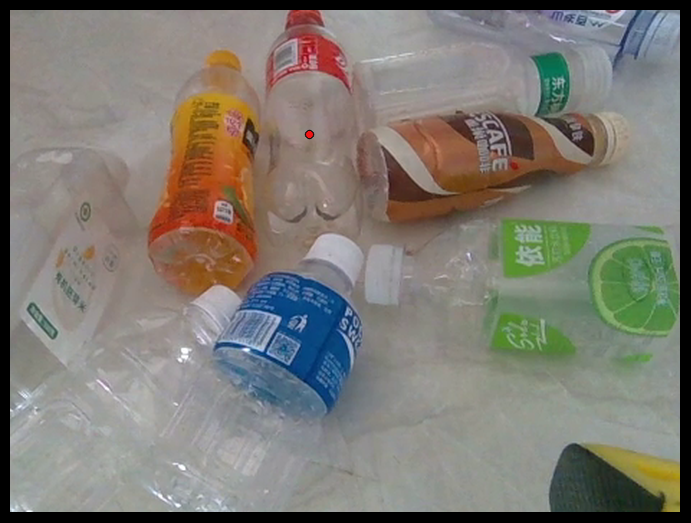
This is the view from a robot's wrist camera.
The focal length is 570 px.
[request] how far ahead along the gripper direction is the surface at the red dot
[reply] About 0.28 m, forward only.
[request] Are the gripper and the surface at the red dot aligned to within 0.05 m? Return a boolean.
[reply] true
